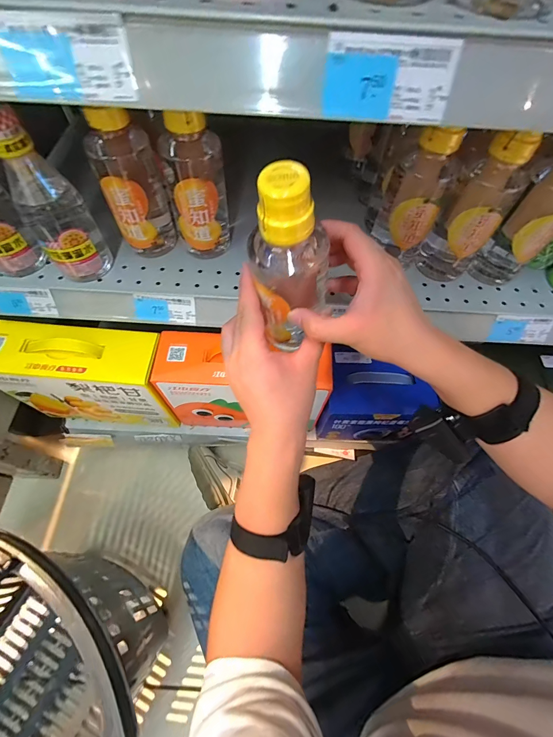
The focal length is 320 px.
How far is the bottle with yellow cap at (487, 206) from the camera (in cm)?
37.8
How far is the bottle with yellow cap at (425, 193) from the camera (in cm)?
37.5
